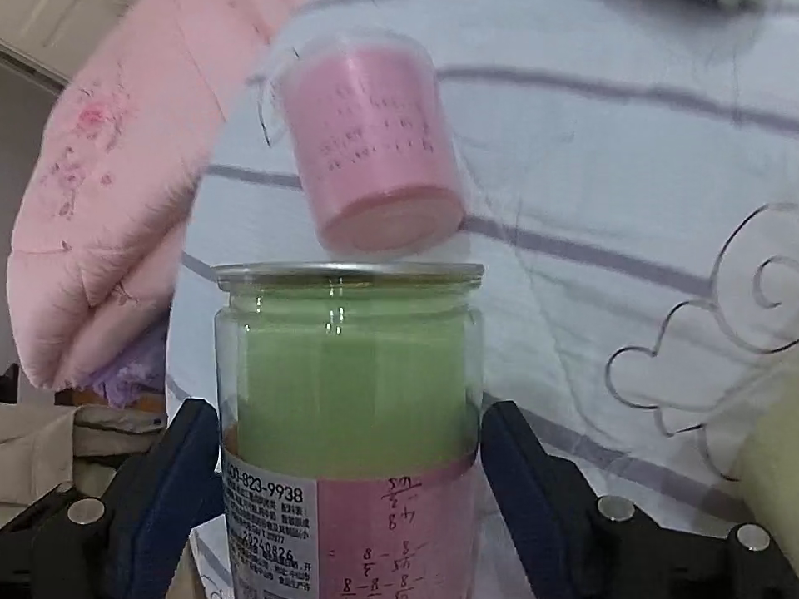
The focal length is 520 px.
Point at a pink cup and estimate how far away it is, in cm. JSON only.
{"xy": [363, 110], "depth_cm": 16.7}
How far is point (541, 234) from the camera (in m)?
0.17
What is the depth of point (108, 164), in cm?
82.4
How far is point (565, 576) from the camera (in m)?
0.06
